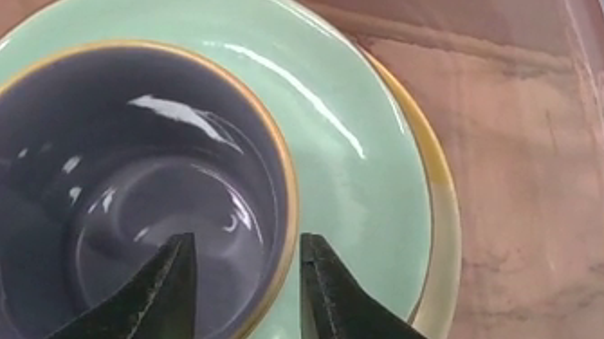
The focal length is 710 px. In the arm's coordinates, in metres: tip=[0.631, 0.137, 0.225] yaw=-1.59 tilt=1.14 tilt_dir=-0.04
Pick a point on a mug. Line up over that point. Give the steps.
Mug: pixel (119, 146)
Going straight down, the gripper lands at: (247, 273)
Offset right in the image ≈ -0.034 m
Offset up in the image ≈ 0.033 m
Image right, in the arm's axes = (cos(yaw), sin(yaw)) = (cos(-1.59), sin(-1.59)) = (-0.019, -1.000)
Image up, in the arm's axes = (-sin(yaw), cos(yaw)) = (1.000, -0.019)
Move = offset right × image right + offset up × image up = -0.034 × (-0.019, -1.000) + 0.033 × (1.000, -0.019) = (0.034, 0.033) m
Goal = tip + move = (0.631, 0.137) + (0.034, 0.033) = (0.665, 0.170) m
Length of the move = √(0.034² + 0.033²) = 0.047 m
Already lined up (within 0.02 m)? 0.047 ≥ 0.02, so no
